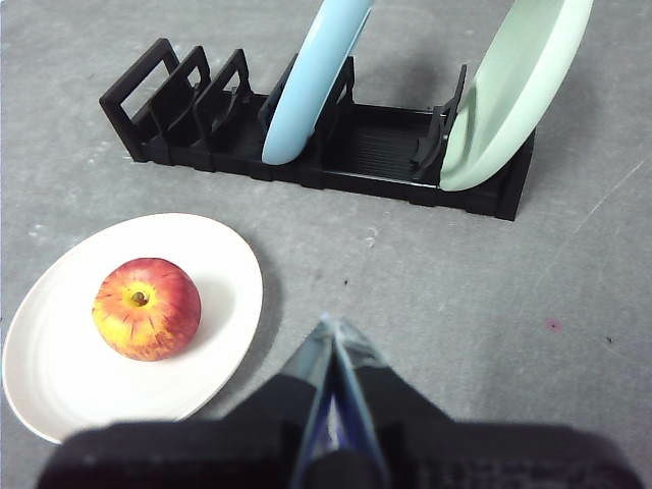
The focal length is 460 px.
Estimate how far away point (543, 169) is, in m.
0.433
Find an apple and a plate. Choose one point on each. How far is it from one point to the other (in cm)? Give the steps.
Apple: pixel (148, 305), depth ≈ 31.6 cm
Plate: pixel (338, 24), depth ≈ 31.5 cm
Difference in the image plane ≈ 23.2 cm
Depth difference = 31.6 − 31.5 = 0.1 cm
Total distance = √(difference in the image plane² + depth difference²) = √(23.2² + 0.1²) = 23.2 cm
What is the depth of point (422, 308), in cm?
36.0
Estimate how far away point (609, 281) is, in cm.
35.4
